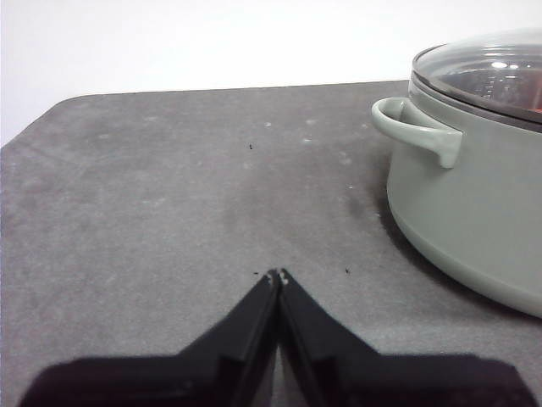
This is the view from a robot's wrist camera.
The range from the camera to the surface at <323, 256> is 32.9 cm.
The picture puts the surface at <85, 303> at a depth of 29.0 cm.
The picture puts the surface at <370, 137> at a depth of 54.2 cm.
